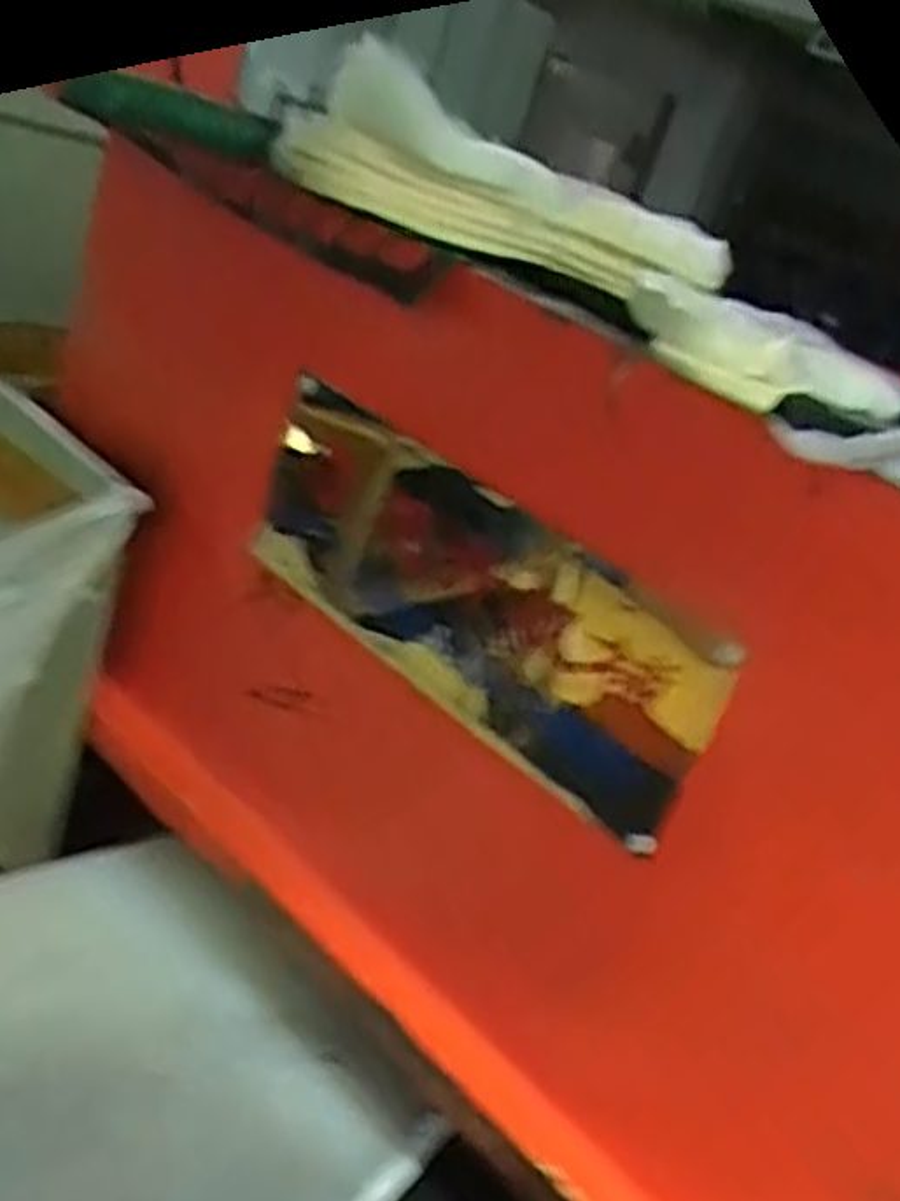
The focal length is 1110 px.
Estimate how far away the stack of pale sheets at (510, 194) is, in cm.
56.3
